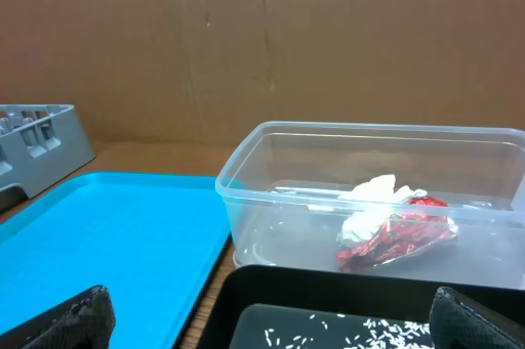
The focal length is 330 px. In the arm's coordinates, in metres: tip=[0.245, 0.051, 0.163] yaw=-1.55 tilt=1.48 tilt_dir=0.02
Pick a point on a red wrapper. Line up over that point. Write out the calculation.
Red wrapper: at (412, 230)
Spot straight below the gripper: below the image
Error right in the image ≈ 0.110 m
Error up in the image ≈ 0.151 m
Image right, in the arm's axes = (cos(yaw), sin(yaw)) = (cos(-1.55), sin(-1.55)) = (0.021, -1.000)
Image up, in the arm's axes = (-sin(yaw), cos(yaw)) = (1.000, 0.021)
Move = error right × image right + error up × image up = 0.110 × (0.021, -1.000) + 0.151 × (1.000, 0.021) = (0.153, -0.107) m
Target = tip + move = (0.245, 0.051) + (0.153, -0.107) = (0.398, -0.056) m
Length of the move = √(0.153² + (-0.107)²) = 0.187 m
Already lined up (within 0.02 m)? 0.187 ≥ 0.02, so no
